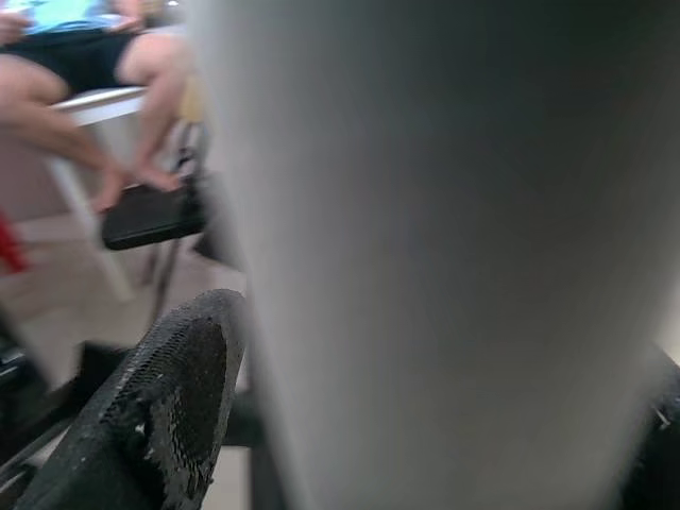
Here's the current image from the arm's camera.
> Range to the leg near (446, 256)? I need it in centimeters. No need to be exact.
5 centimeters.
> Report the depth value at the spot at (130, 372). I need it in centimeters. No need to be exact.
6 centimeters.
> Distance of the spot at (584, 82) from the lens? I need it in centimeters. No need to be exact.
4 centimeters.
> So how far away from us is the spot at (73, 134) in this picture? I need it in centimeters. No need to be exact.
94 centimeters.
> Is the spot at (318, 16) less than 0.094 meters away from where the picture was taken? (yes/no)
Yes.
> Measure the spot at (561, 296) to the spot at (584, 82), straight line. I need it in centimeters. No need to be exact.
2 centimeters.
